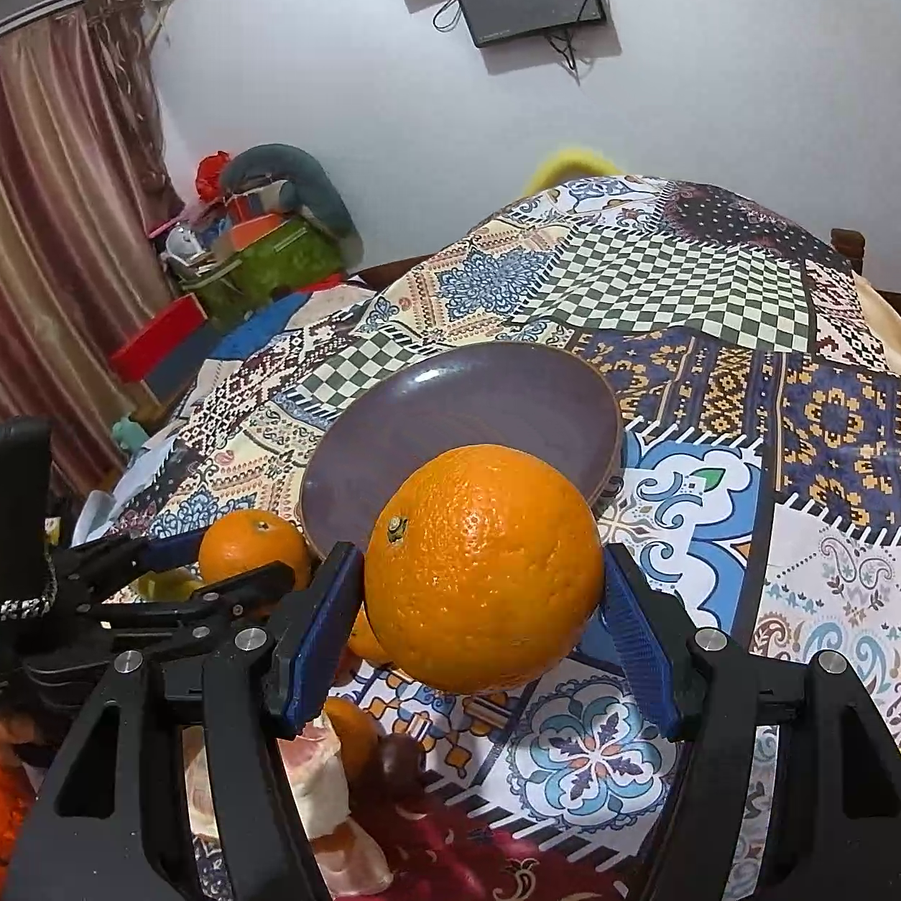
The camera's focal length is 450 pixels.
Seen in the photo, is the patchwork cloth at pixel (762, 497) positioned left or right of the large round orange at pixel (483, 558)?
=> right
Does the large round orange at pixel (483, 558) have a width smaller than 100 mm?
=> yes
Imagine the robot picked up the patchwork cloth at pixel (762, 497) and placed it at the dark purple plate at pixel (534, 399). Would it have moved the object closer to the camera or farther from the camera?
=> farther
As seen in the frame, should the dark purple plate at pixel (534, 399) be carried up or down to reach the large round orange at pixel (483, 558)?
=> down
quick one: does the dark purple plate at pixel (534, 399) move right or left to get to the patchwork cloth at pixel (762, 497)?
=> right
